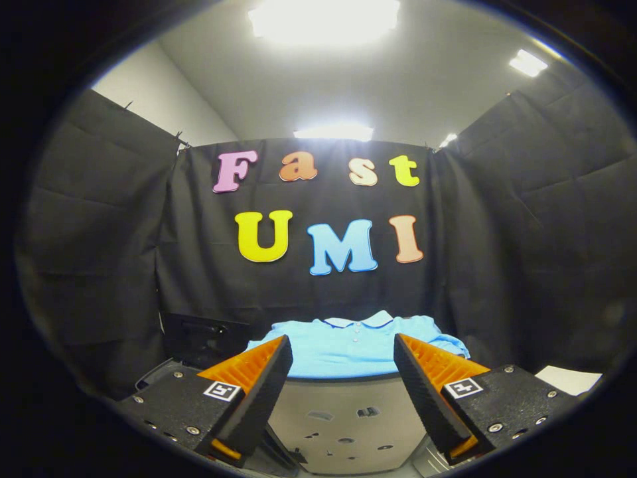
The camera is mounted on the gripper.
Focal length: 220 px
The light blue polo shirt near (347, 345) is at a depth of 359 mm.
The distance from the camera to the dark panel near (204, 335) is 549 mm.
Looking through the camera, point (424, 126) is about 2573 mm away.
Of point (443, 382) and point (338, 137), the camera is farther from point (338, 137).
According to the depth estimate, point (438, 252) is 1115 mm from the camera.
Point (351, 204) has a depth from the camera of 1237 mm.
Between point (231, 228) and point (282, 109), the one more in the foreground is point (231, 228).
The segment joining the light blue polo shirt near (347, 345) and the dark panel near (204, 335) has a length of 470 mm.
